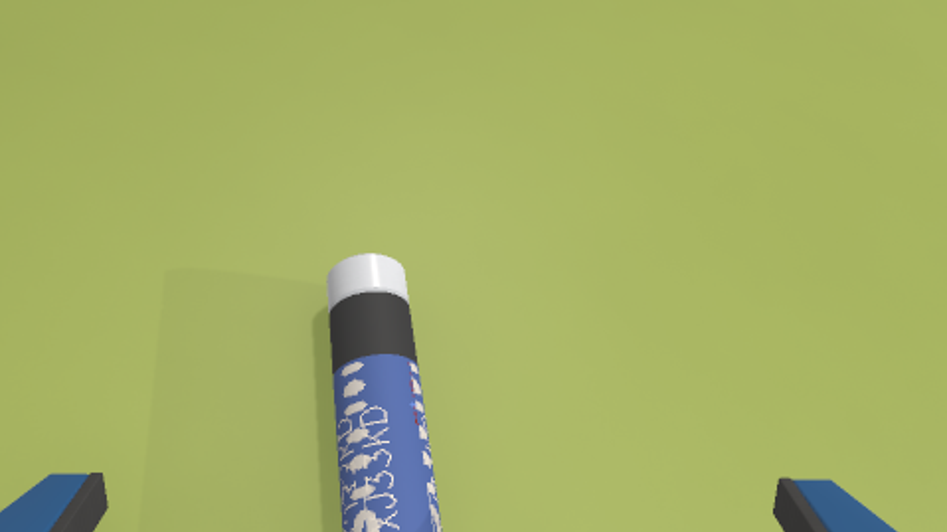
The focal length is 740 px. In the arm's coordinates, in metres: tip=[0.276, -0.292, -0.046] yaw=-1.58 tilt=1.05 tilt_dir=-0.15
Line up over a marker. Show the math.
Marker: pixel (382, 432)
Spot straight below the gripper: (431, 505)
Error right in the picture ≈ -0.010 m
Error up in the picture ≈ 0.012 m
Picture right, in the arm's axes = (cos(yaw), sin(yaw)) = (cos(-1.58), sin(-1.58)) = (-0.009, -1.000)
Picture up, in the arm's axes = (-sin(yaw), cos(yaw)) = (1.000, -0.009)
Move = error right × picture right + error up × picture up = -0.010 × (-0.009, -1.000) + 0.012 × (1.000, -0.009) = (0.012, 0.010) m
New position = tip + move = (0.276, -0.292) + (0.012, 0.010) = (0.288, -0.282) m
Length of the move = √(0.012² + 0.010²) = 0.016 m
Lined up before moving (within 0.02 m)? 0.016 < 0.02, so yes
